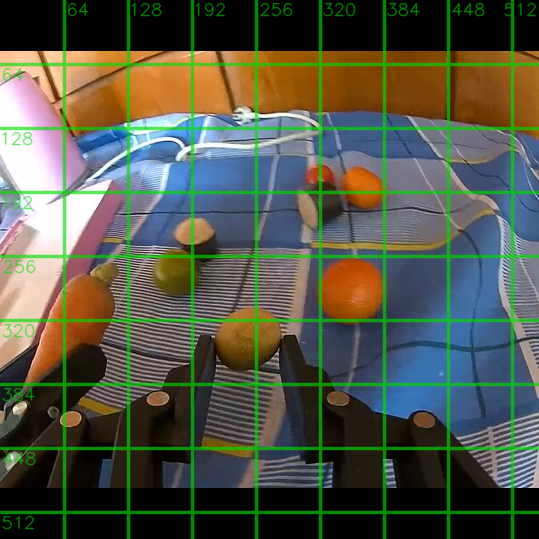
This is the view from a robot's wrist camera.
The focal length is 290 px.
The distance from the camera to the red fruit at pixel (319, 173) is 26.2 cm.
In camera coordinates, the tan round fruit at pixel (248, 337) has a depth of 11.1 cm.
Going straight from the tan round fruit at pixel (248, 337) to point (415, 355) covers 9.8 cm.
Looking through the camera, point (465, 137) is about 33.2 cm away.
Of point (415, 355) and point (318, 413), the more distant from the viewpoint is point (415, 355).
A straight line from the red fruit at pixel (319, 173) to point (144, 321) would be 20.0 cm long.
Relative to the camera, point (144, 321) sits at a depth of 19.0 cm.
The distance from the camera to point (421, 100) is 38.9 cm.
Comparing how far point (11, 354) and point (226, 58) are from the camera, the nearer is point (11, 354).
